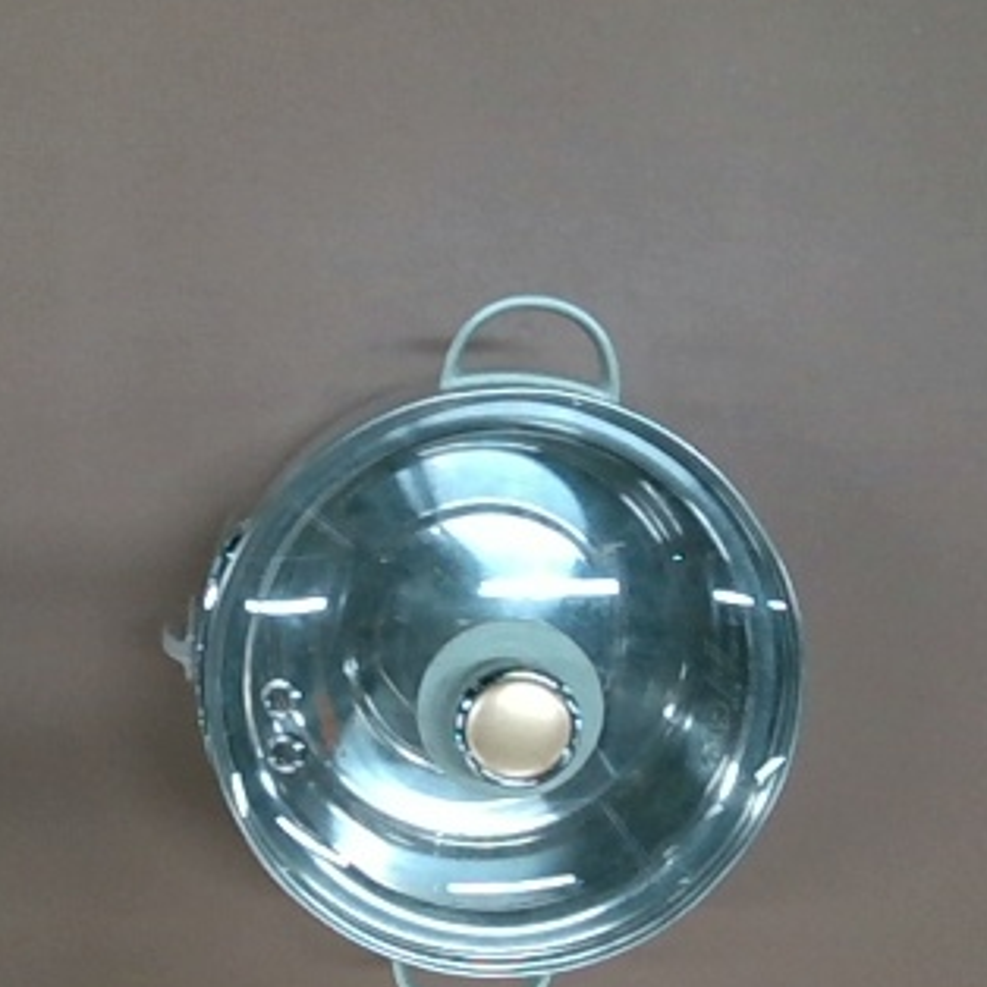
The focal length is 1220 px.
**Question:** Can you tell how far the pot near (491,655) is from the camera, in cm? A rough figure will do.
**Answer:** Approx. 45cm.

**Question:** Looking at the pot near (491,655), how wide is it, in cm? A rough figure will do.
**Answer:** Approx. 24cm.

